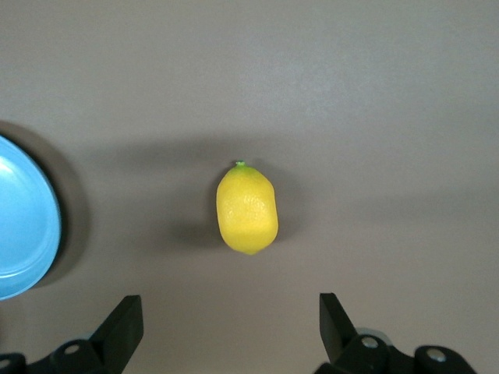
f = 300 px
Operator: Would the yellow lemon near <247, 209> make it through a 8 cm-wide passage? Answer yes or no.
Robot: yes
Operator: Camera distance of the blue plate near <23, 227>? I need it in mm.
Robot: 334 mm
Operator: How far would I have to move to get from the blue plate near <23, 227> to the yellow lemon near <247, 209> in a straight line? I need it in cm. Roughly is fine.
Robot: 26 cm
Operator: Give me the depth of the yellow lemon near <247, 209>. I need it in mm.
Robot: 272 mm
